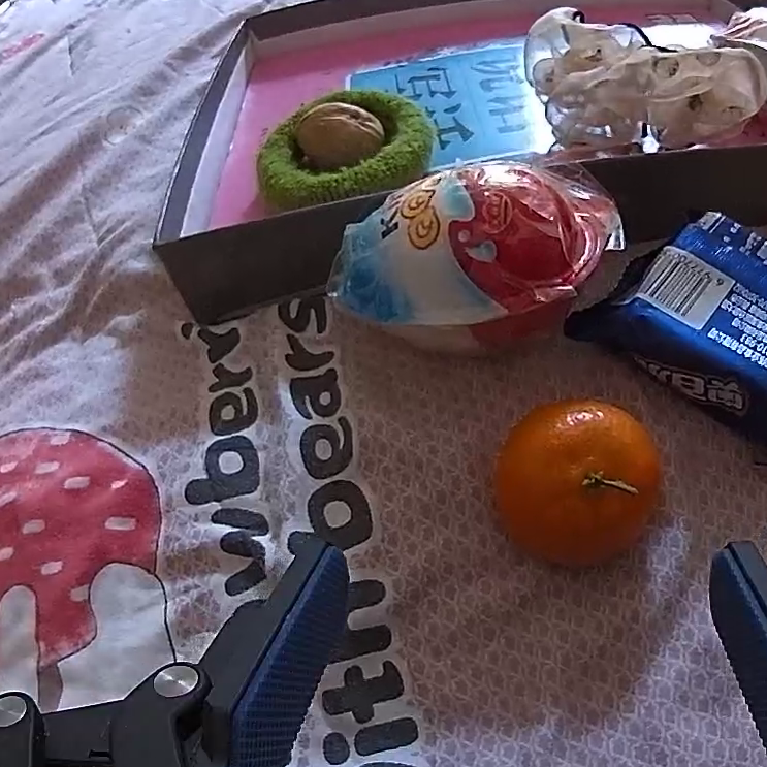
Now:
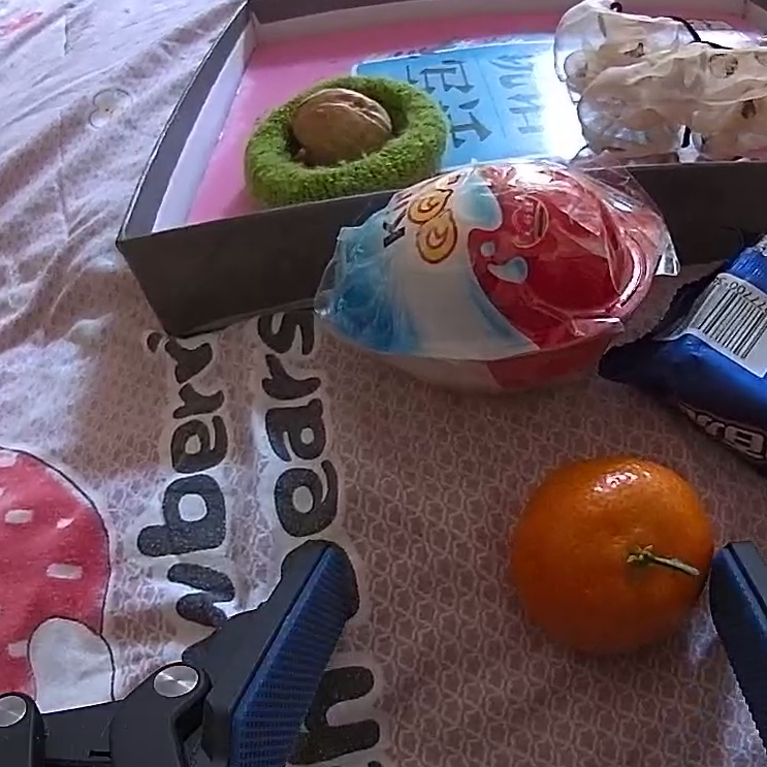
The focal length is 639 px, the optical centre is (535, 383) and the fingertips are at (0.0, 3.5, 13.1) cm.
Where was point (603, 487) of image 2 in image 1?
[563, 424]
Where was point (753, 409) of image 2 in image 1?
[692, 357]
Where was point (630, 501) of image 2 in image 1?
[585, 435]
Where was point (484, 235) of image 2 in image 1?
[461, 225]
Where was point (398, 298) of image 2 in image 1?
[395, 279]
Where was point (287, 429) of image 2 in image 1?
[308, 394]
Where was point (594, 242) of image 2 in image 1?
[549, 226]
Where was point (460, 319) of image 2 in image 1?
[446, 293]
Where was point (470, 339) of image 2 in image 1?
[454, 308]
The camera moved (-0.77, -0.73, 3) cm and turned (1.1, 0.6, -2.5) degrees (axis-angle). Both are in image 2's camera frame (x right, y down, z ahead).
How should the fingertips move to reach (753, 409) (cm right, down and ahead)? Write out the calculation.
Same point in image 1: (692, 357)
Lens distortion: small
Without the rotation = (692, 357) rotated by (-1.1, -0.6, 2.5) degrees = (686, 376)
Parallax in x = 686 − 753 = -67 px
Pixels from centre = 686 − 535 = 151 px
Depth = (focal length × move right − pixels from centre × move ahead) ÷ parallax = (639 × (-0.77) − 151 × 3) ÷ (-67) = (-492.03 − 453) ÷ (-67) = -945.03 ÷ (-67) = 14.1 cm
Right of the camera ≈ 5.0 cm
Down from the camera ≈ 0.6 cm
Offset = (right, down, depth) − fingertips = (5.0, 0.6, 14.1) − (0.0, 3.5, 13.1) = (5.0, -2.9, 1.0) cm
Between the fingers? no
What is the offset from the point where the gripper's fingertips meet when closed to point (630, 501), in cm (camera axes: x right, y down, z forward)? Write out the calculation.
Same point in image 1: (585, 435)
Lens distortion: small
Without the rotation = (585, 435) rotated by (-1.1, -0.6, 2.5) degrees = (576, 449)
Parallax in x = 576 − 630 = -54 px
Pixels from centre = 576 − 535 = 41 px
Depth = (focal length × move right − pixels from centre × move ahead) ÷ parallax = (639 × (-0.77) − 41 × 3) ÷ (-54) = (-492.03 − 123) ÷ (-54) = -615.03 ÷ (-54) = 11.4 cm
Right of the camera = (x − centre x) × depth ÷ focal length = (630 − 535) × 11.4 ÷ 639 = 1.7 cm
Down from the camera = (y − centre y) × depth ÷ focal length = (501 − 383) × 11.4 ÷ 639 = 2.1 cm
Offset = (right, down, depth) − fingertips = (1.7, 2.1, 11.4) − (0.0, 3.5, 13.1) = (1.7, -1.4, -1.7) cm
Between the fingers? maybe
